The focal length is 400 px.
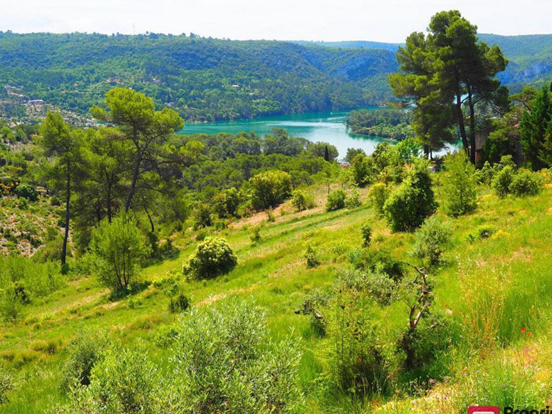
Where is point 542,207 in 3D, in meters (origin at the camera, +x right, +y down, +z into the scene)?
(7.90, 0.02, 11.92)

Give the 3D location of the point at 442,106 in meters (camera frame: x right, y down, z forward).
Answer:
(11.34, -6.82, 27.26)

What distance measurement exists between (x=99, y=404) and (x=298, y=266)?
428 inches

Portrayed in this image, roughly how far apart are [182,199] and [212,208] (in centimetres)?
431

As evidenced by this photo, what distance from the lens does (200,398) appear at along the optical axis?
3.60m

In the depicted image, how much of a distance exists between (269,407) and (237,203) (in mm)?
29109

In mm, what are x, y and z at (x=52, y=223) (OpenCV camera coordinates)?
(-32846, 2491, 58395)

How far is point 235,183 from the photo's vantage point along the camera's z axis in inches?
2469

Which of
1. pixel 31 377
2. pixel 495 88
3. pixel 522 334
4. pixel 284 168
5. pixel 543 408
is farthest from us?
pixel 284 168

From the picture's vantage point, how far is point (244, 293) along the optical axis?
12.4 metres

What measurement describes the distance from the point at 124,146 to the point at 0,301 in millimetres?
13063

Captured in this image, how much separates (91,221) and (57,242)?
12.3 m

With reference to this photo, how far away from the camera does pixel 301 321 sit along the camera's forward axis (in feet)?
27.8

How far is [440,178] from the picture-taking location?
725 inches

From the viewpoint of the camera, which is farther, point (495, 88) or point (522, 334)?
point (495, 88)

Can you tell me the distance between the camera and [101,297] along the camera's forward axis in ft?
57.5

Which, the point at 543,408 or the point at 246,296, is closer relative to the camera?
the point at 543,408

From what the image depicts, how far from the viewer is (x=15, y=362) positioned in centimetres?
1013

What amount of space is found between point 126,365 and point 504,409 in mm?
3425

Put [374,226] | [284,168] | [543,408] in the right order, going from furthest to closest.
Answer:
[284,168] > [374,226] > [543,408]

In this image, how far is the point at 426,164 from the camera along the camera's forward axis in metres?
13.5

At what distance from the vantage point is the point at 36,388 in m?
8.10

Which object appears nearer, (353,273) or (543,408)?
(543,408)
